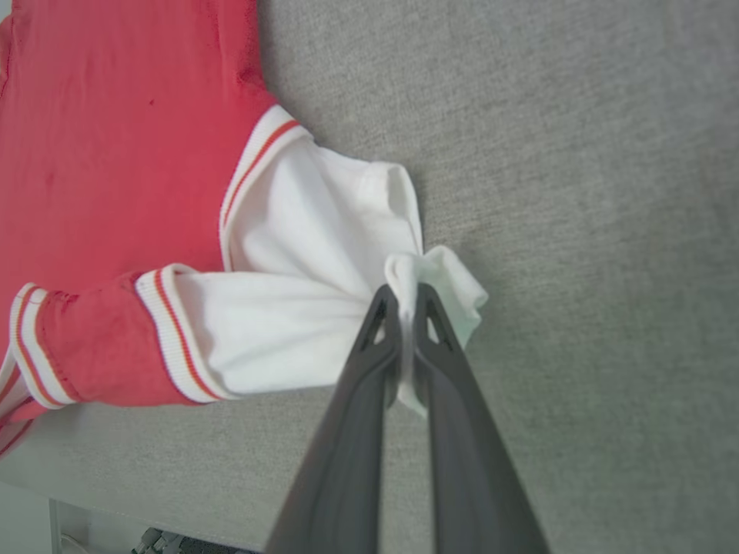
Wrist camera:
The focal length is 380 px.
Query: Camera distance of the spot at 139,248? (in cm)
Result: Approximately 20.0 centimetres.
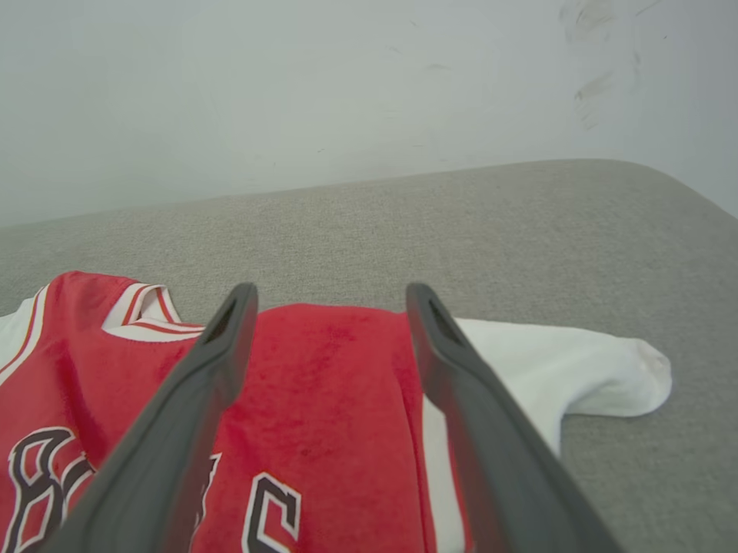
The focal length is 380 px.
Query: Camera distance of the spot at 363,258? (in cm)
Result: Approximately 27.5 centimetres.
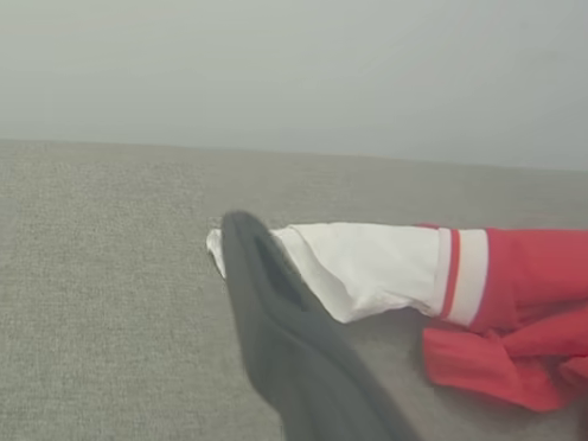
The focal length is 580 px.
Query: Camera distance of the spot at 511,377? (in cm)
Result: Approximately 27.1 centimetres.
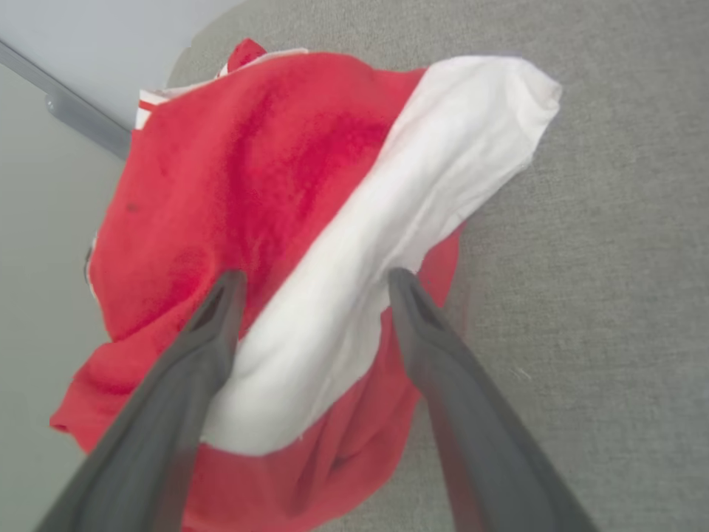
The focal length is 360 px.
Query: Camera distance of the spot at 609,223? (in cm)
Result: Approximately 14.0 centimetres.
